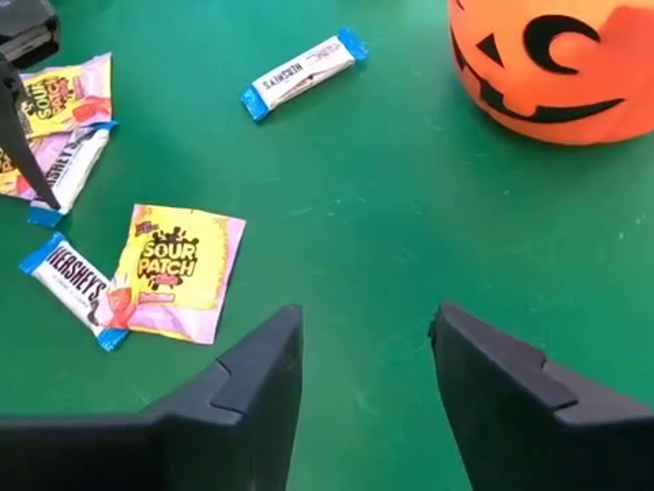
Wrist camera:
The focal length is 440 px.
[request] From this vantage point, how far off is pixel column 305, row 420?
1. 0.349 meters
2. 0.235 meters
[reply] 2
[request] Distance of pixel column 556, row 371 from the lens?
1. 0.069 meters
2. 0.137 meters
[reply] 1
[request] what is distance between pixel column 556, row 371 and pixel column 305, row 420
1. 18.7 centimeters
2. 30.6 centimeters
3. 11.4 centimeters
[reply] 1
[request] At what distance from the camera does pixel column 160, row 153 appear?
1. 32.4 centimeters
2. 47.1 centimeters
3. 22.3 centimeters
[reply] 1
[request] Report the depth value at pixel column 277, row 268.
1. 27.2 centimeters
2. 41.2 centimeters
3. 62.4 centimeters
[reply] 1
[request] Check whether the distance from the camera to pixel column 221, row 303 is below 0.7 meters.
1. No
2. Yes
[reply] 2
